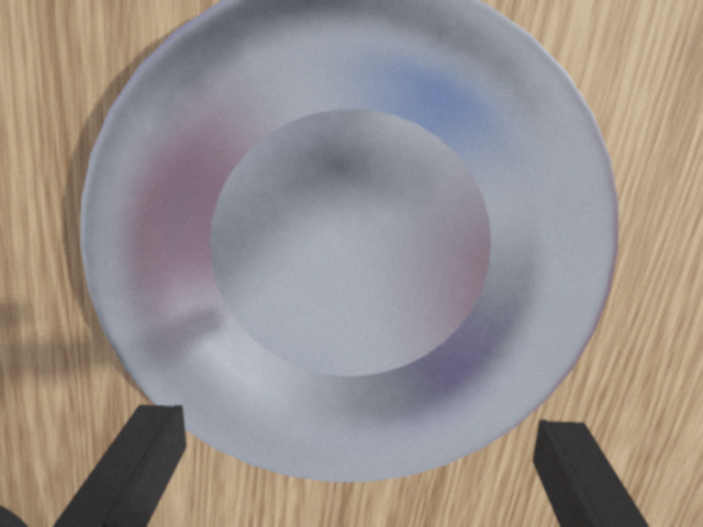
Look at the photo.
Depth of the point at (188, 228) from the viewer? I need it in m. About 0.23 metres.
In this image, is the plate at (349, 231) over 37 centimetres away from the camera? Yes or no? no
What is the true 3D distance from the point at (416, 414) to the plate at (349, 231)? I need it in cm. Looks like 10 centimetres.
